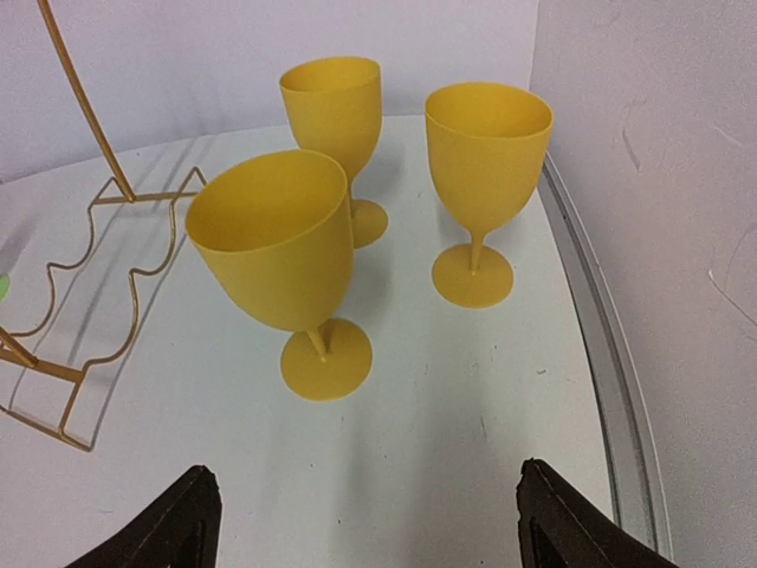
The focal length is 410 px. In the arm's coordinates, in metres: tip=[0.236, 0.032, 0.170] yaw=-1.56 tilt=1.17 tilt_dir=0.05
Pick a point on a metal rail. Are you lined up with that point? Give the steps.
Metal rail: pixel (615, 391)
Going straight down, the gripper lands at: (395, 541)
Offset right in the image ≈ 0.188 m
Offset up in the image ≈ 0.096 m
Image right, in the arm's axes = (cos(yaw), sin(yaw)) = (cos(-1.56), sin(-1.56)) = (0.011, -1.000)
Image up, in the arm's axes = (-sin(yaw), cos(yaw)) = (1.000, 0.011)
Move = offset right * image right + offset up * image up = 0.188 * (0.011, -1.000) + 0.096 * (1.000, 0.011) = (0.098, -0.187) m
Target = tip + move = (0.236, 0.032) + (0.098, -0.187) = (0.334, -0.155) m
Distance to move = sqrt(0.098^2 + (-0.187)^2) = 0.211 m
Lined up (within 0.02 m)? 0.211 >= 0.02, so no
